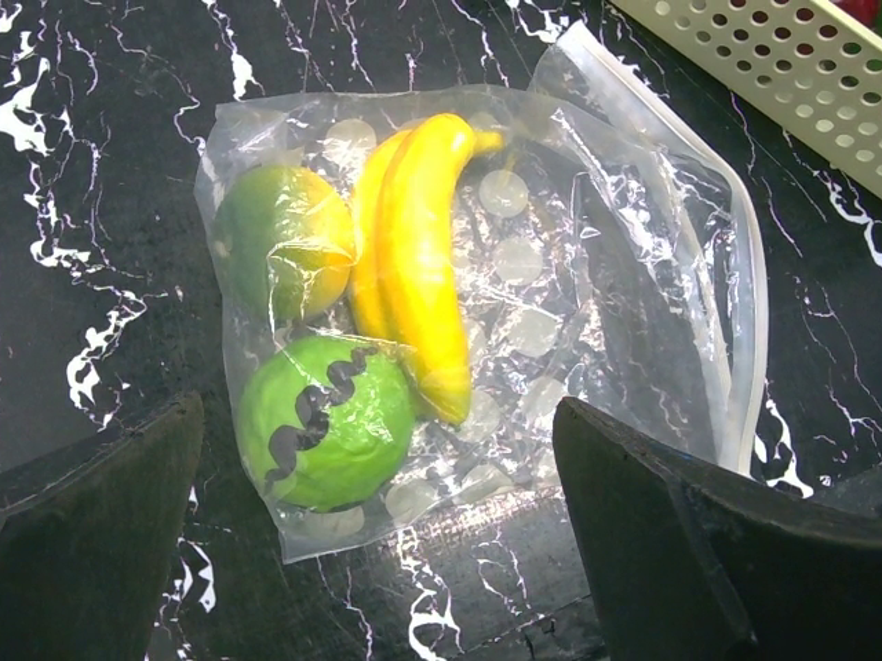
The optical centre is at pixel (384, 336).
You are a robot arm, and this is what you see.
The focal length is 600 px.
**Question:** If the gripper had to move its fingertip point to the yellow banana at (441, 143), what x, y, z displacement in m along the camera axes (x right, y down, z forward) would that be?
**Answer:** (0.030, -0.110, 0.136)

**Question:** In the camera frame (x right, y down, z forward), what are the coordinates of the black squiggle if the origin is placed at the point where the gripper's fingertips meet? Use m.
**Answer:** (-0.035, 0.024, 0.091)

